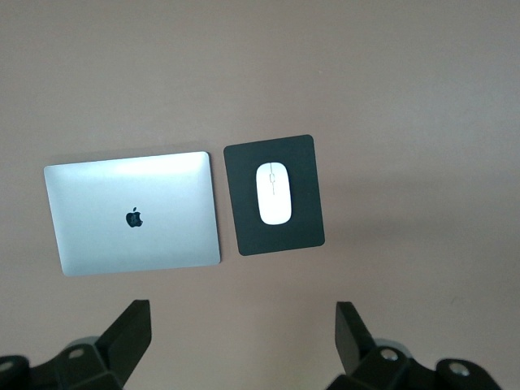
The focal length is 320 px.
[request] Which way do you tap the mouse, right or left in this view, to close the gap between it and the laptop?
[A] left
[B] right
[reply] [A]
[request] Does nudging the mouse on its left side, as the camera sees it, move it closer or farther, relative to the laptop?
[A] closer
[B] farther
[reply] [B]
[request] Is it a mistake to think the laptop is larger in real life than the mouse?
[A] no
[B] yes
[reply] [A]
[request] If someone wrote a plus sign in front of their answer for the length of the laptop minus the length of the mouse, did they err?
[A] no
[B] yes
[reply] [A]
